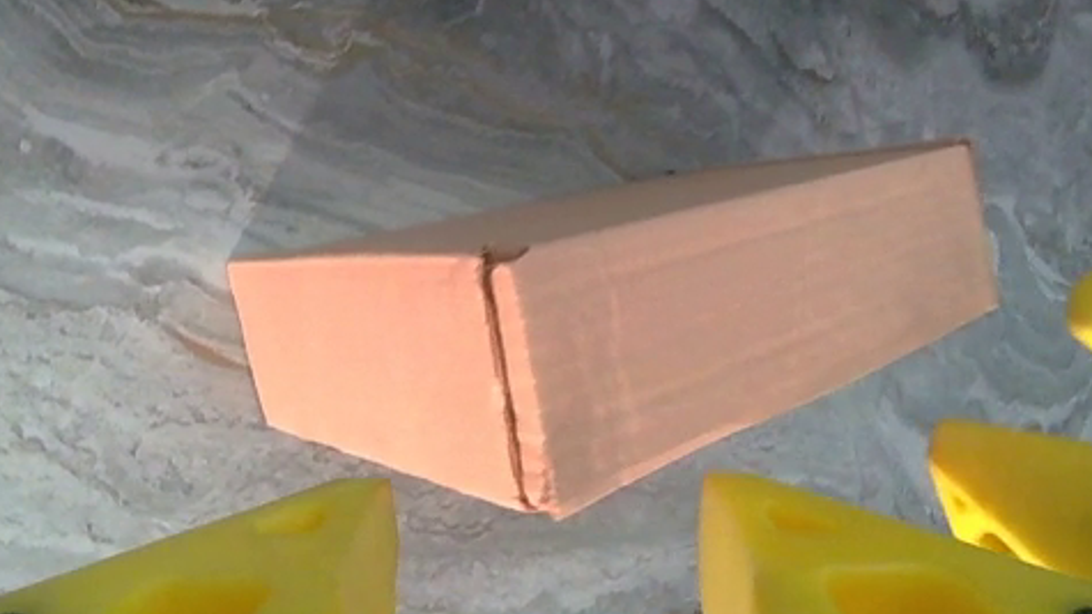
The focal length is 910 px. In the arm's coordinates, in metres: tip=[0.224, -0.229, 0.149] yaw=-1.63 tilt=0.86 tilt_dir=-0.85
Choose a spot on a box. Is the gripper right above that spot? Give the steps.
Box: pixel (527, 355)
Where the gripper would land: (151, 402)
Offset right in the image: about 0.020 m
Offset up in the image: about 0.015 m
Image right, in the arm's axes = (cos(yaw), sin(yaw)) = (cos(-1.63), sin(-1.63)) = (-0.059, -0.998)
Image up, in the arm's axes = (-sin(yaw), cos(yaw)) = (0.998, -0.059)
Move = offset right * image right + offset up * image up = 0.020 * (-0.059, -0.998) + 0.015 * (0.998, -0.059) = (0.014, -0.021) m
Goal = tip + move = (0.224, -0.229) + (0.014, -0.021) = (0.238, -0.250) m
Distance to move = sqrt(0.014^2 + (-0.021)^2) = 0.025 m
Lined up (within 0.02 m)? 0.025 >= 0.02, so no
